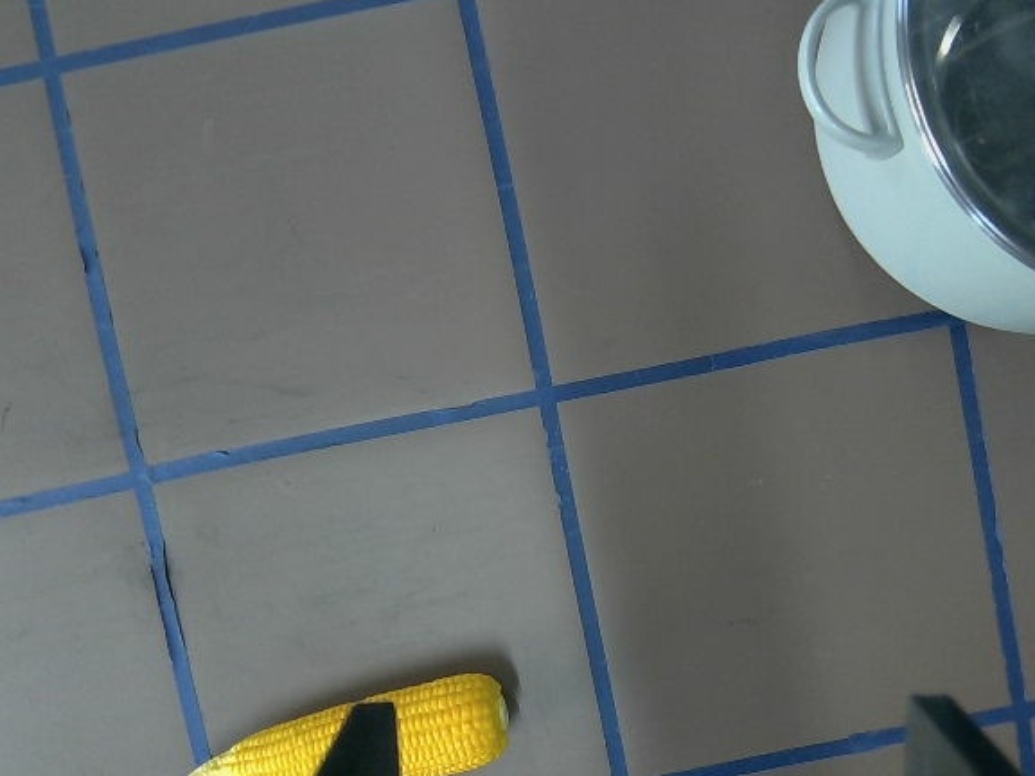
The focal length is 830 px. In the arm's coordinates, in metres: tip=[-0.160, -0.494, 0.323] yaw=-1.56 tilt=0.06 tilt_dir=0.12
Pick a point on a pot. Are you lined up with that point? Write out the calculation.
Pot: pixel (980, 112)
Going straight down, the gripper lands at: (606, 496)
Error right in the picture ≈ 0.195 m
Error up in the picture ≈ 0.206 m
Picture right, in the arm's axes = (cos(yaw), sin(yaw)) = (cos(-1.56), sin(-1.56)) = (0.011, -1.000)
Picture up, in the arm's axes = (-sin(yaw), cos(yaw)) = (1.000, 0.011)
Move = error right * picture right + error up * picture up = 0.195 * (0.011, -1.000) + 0.206 * (1.000, 0.011) = (0.208, -0.193) m
Target = tip + move = (-0.160, -0.494) + (0.208, -0.193) = (0.048, -0.687) m
Length of the move = sqrt(0.208^2 + (-0.193)^2) = 0.284 m
Lined up (within 0.02 m)? 0.284 >= 0.02, so no
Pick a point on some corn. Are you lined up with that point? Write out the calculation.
Corn: pixel (453, 717)
Going straight down, the gripper lands at: (606, 496)
Error right in the picture ≈ -0.082 m
Error up in the picture ≈ -0.112 m
Picture right, in the arm's axes = (cos(yaw), sin(yaw)) = (cos(-1.56), sin(-1.56)) = (0.011, -1.000)
Picture up, in the arm's axes = (-sin(yaw), cos(yaw)) = (1.000, 0.011)
Move = error right * picture right + error up * picture up = -0.082 * (0.011, -1.000) + (-0.112) * (1.000, 0.011) = (-0.113, 0.081) m
Target = tip + move = (-0.160, -0.494) + (-0.113, 0.081) = (-0.273, -0.413) m
Length of the move = sqrt((-0.113)^2 + 0.081^2) = 0.139 m
Lined up (within 0.02 m)? 0.139 >= 0.02, so no
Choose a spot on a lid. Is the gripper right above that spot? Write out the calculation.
Lid: pixel (1025, 76)
Going straight down, the gripper lands at: (606, 496)
Error right in the picture ≈ 0.218 m
Error up in the picture ≈ 0.225 m
Picture right, in the arm's axes = (cos(yaw), sin(yaw)) = (cos(-1.56), sin(-1.56)) = (0.011, -1.000)
Picture up, in the arm's axes = (-sin(yaw), cos(yaw)) = (1.000, 0.011)
Move = error right * picture right + error up * picture up = 0.218 * (0.011, -1.000) + 0.225 * (1.000, 0.011) = (0.227, -0.216) m
Target = tip + move = (-0.160, -0.494) + (0.227, -0.216) = (0.067, -0.710) m
Length of the move = sqrt(0.227^2 + (-0.216)^2) = 0.313 m
Lined up (within 0.02 m)? 0.313 >= 0.02, so no
